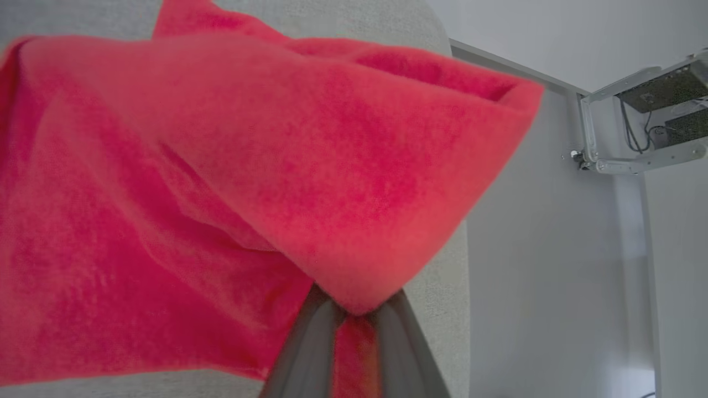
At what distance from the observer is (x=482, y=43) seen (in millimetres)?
693

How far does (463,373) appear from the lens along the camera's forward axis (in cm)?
26.0

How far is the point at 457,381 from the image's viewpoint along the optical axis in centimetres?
25.8

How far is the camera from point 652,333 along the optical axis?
0.779 metres

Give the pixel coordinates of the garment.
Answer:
(220, 183)

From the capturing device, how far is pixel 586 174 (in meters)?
0.778

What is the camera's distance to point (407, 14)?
1.033 ft
